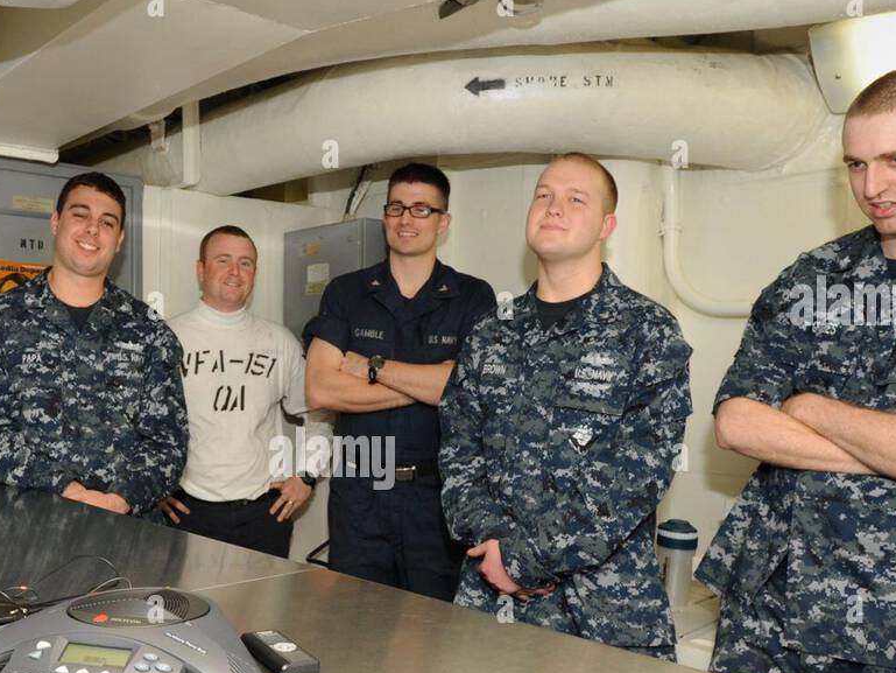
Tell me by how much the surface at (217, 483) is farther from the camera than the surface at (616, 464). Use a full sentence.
How much farther the surface at (217, 483) is than the surface at (616, 464) from the camera: 1.08 m.

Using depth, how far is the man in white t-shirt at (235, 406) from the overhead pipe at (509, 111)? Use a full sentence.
The distance separating the man in white t-shirt at (235, 406) and the overhead pipe at (509, 111) is roughly 1.08 m.

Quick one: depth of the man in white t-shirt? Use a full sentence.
From where the picture was taken, the man in white t-shirt is about 3.38 m away.

